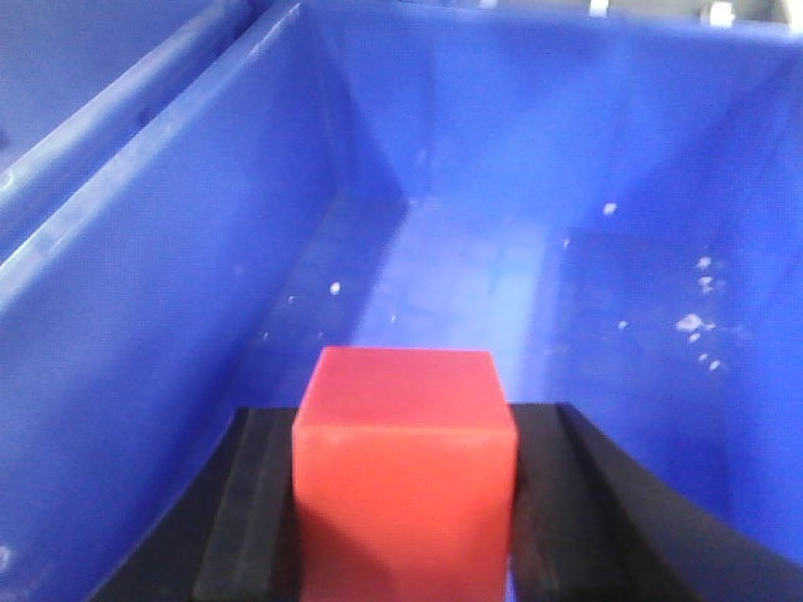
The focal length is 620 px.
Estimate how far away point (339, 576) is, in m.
0.096
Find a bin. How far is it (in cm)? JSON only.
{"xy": [561, 193], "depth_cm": 48.3}
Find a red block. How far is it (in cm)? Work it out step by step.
Pixel: (405, 439)
Endpoints: (294, 474), (513, 474)
Size in the image = 513 - 294 = 219 px
True size ≈ 3.2 cm
Depth = focal length × true size / size in the image = 620 × 3.2 / 219 = 9.1 cm
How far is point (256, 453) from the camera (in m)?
0.096
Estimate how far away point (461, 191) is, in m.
0.508
